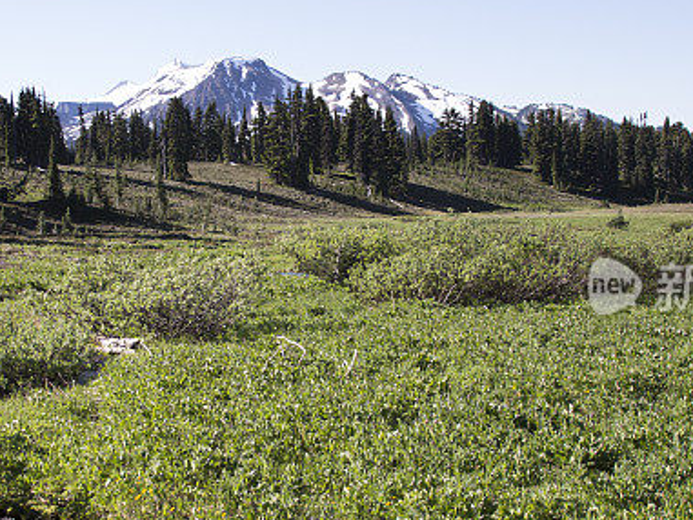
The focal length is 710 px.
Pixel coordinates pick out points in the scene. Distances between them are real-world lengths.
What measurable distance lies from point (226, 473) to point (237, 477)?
321mm

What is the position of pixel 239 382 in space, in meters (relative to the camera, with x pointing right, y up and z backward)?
(-2.13, -2.41, -13.70)

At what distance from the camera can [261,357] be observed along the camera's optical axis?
1554 cm

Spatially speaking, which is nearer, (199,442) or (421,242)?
(199,442)

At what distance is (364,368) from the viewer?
14803 millimetres

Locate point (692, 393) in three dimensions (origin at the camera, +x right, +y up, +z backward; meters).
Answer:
(6.18, -2.45, -13.69)

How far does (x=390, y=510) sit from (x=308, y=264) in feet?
79.7

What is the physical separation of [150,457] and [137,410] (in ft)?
7.14

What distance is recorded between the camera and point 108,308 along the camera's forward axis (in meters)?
19.2

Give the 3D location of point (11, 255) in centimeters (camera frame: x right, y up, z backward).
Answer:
(-1840, 24, -3730)

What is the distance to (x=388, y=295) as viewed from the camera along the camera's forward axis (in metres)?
26.3

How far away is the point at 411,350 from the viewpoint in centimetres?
1661

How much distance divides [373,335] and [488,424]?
7.06 m

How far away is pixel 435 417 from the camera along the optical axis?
1156 centimetres

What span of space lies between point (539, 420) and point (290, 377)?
4944mm

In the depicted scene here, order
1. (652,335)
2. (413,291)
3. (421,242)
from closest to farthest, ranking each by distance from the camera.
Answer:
(652,335)
(413,291)
(421,242)

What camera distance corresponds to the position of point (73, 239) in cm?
5628

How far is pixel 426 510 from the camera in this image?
8894mm

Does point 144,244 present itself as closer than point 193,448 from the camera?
No

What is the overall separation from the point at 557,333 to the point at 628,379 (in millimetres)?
4572

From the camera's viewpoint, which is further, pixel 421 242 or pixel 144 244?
pixel 144 244

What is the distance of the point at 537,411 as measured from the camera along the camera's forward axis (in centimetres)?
1199

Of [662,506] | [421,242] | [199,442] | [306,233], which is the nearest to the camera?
[662,506]
